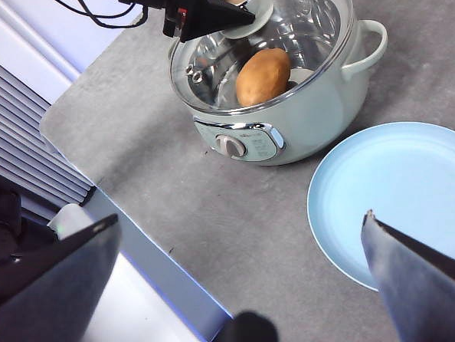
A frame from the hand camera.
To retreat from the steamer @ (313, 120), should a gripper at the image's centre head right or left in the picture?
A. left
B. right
A
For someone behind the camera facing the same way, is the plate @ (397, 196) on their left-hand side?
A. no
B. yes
A
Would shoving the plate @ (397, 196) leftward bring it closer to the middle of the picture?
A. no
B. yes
B
